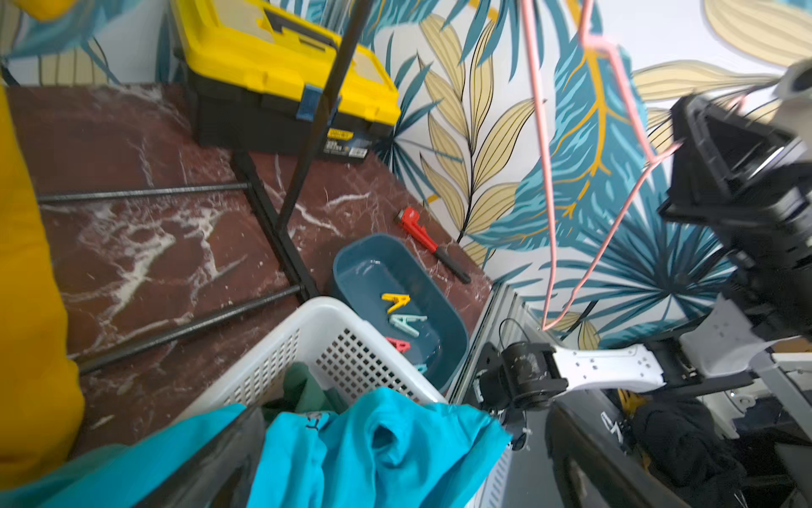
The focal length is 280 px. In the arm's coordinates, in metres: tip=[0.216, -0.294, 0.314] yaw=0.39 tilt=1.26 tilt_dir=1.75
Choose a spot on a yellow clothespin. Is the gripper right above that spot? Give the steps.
Yellow clothespin: pixel (399, 299)
Where the gripper would land: (279, 469)
Gap right in the picture ≈ 0.171 m
Gap up in the picture ≈ 0.259 m
Picture right, in the arm's axes = (cos(yaw), sin(yaw)) = (cos(0.39), sin(0.39)) = (0.925, 0.380)
Picture up, in the arm's axes = (-sin(yaw), cos(yaw)) = (-0.380, 0.925)
Move = gap right * picture right + gap up * picture up = 0.171 * (0.925, 0.380) + 0.259 * (-0.380, 0.925) = (0.060, 0.305) m
Target = tip + move = (0.216, -0.294) + (0.060, 0.305) = (0.276, 0.011) m
Length of the move = sqrt(0.060^2 + 0.305^2) = 0.311 m
Lined up (within 0.02 m)? 0.311 >= 0.02, so no
